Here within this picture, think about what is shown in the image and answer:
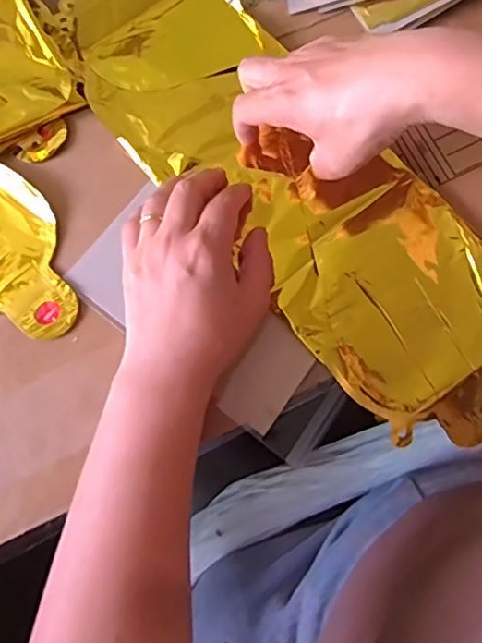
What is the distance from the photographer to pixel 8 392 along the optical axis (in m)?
0.391

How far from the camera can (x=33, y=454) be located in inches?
15.10

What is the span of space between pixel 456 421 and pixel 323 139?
19.7 centimetres

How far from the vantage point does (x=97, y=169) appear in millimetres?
415

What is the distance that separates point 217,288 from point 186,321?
26mm

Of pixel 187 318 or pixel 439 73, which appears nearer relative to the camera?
pixel 439 73

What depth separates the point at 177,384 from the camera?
0.326 meters

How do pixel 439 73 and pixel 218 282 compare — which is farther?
pixel 218 282

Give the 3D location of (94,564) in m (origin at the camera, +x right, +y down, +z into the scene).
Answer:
(-0.064, 0.105, 0.302)

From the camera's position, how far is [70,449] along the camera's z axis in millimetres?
385

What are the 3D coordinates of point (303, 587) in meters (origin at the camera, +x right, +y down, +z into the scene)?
(0.048, 0.187, 0.479)

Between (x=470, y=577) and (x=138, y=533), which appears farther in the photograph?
(x=470, y=577)

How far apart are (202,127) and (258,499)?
1.081 feet

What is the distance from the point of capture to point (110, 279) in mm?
403

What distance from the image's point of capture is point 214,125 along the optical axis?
0.413 metres

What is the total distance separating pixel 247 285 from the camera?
1.184ft

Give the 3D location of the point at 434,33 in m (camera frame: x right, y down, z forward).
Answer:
(0.102, -0.150, 0.276)

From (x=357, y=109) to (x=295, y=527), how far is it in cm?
36.9

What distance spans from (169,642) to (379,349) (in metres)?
0.186

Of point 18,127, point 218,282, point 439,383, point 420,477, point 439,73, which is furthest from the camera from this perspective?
point 420,477

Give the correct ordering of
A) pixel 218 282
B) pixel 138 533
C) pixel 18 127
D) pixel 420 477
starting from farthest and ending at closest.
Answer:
pixel 420 477 > pixel 18 127 > pixel 218 282 > pixel 138 533

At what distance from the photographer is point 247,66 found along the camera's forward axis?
0.358m

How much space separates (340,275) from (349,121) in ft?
0.359
